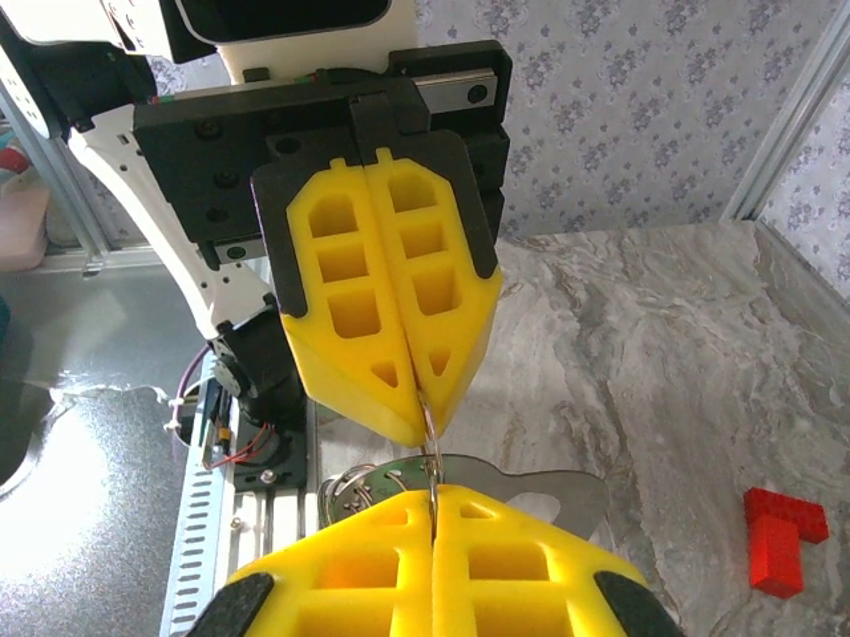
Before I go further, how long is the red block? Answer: ~2.6 inches.
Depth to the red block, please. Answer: ~18.1 inches.
